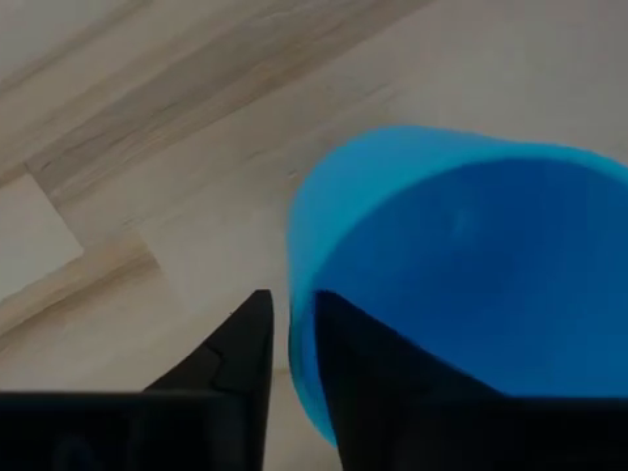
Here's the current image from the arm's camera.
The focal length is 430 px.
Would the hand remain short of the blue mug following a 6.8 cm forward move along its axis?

no

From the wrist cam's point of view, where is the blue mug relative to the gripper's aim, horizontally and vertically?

7.5 cm to the right and 0.2 cm up to line up with the blue mug.

